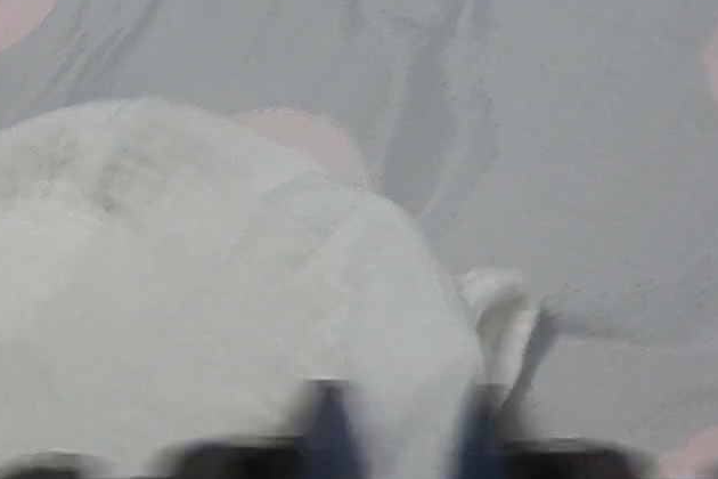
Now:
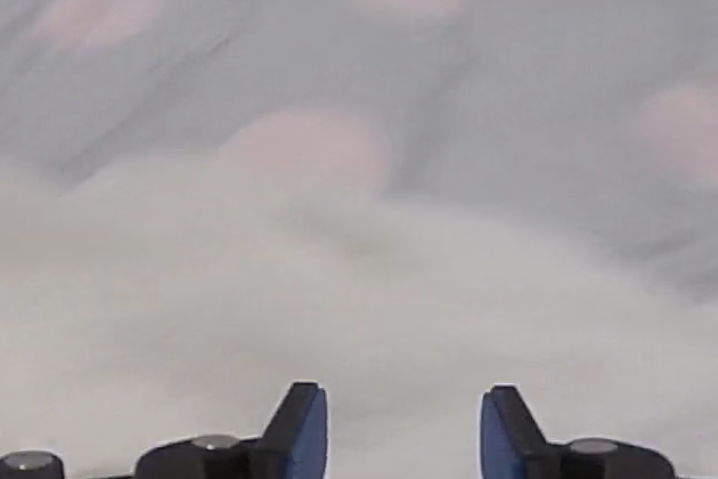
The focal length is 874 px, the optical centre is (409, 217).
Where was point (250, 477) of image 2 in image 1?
on the gripper
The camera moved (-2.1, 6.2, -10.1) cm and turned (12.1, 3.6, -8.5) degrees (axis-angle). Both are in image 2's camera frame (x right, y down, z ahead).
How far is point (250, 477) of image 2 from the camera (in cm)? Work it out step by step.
Match in image 1: it moves with the camera, so can't triangulate
Depth by eye ≈ 9.5 cm
